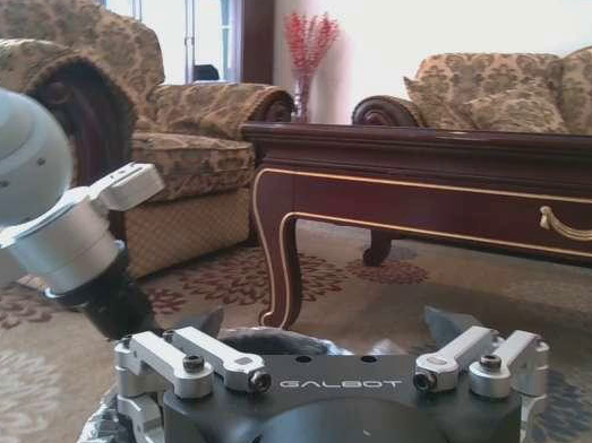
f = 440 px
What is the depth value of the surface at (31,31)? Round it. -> 5 ft
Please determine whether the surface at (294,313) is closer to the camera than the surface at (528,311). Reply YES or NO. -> YES
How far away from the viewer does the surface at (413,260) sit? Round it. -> 6 ft
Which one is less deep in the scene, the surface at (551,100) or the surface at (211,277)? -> The surface at (211,277)
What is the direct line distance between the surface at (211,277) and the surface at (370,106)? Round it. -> 4 ft
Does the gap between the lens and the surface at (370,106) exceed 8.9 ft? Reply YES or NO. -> NO
